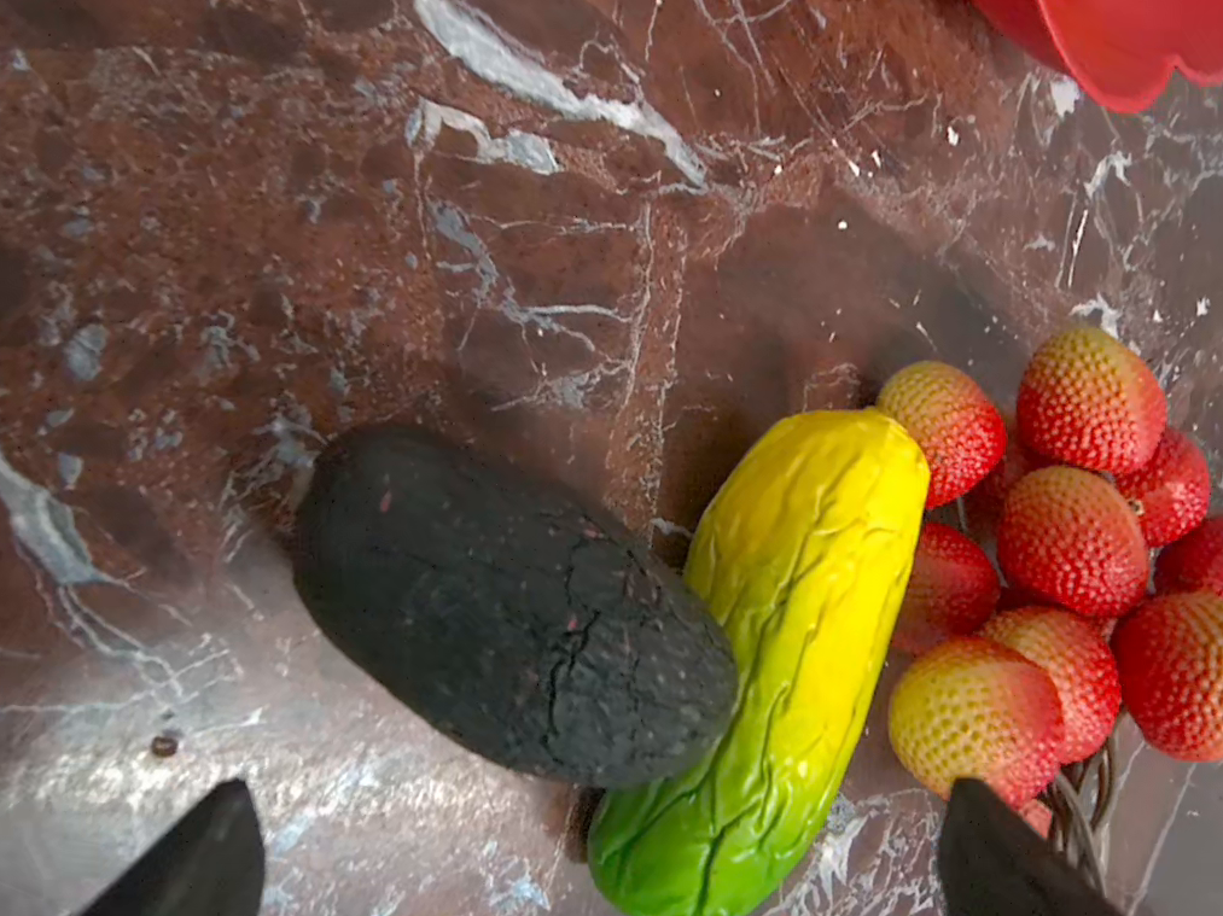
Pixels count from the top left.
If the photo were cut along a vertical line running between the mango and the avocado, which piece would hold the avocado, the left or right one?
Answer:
left
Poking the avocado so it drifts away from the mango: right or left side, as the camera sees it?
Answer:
right
